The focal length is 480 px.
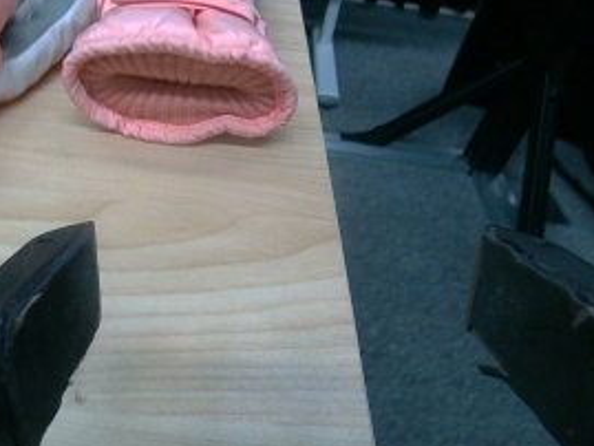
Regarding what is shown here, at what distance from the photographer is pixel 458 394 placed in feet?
2.83

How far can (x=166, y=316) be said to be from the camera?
0.507 feet

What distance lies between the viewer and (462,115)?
5.073 feet

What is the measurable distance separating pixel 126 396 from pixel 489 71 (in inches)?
49.54

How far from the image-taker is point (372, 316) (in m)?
0.94

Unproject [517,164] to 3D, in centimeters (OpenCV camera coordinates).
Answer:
(58.8, -15.7, 137.9)

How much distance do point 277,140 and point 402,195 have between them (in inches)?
40.08

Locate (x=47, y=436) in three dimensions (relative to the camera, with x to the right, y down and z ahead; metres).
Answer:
(-0.067, 0.058, 0.121)

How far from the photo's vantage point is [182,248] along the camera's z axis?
6.95 inches

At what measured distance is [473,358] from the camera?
92.1 centimetres

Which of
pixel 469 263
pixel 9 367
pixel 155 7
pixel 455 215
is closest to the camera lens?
pixel 9 367

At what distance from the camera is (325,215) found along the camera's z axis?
206mm

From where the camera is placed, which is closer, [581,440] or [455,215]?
[581,440]

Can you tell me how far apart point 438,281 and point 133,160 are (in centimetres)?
92.1

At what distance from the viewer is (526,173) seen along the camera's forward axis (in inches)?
46.44

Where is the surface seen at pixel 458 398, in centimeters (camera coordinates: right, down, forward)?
(27.3, 30.2, 85.6)

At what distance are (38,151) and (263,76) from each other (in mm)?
103

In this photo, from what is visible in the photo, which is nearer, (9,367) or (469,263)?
(9,367)

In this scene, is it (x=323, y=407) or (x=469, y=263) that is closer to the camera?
(x=323, y=407)

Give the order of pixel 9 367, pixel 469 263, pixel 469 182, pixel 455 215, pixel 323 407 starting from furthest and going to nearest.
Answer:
pixel 469 182
pixel 455 215
pixel 469 263
pixel 323 407
pixel 9 367

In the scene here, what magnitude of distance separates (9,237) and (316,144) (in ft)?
0.48

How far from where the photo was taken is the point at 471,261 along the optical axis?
1.10 metres

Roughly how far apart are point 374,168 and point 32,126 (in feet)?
3.65
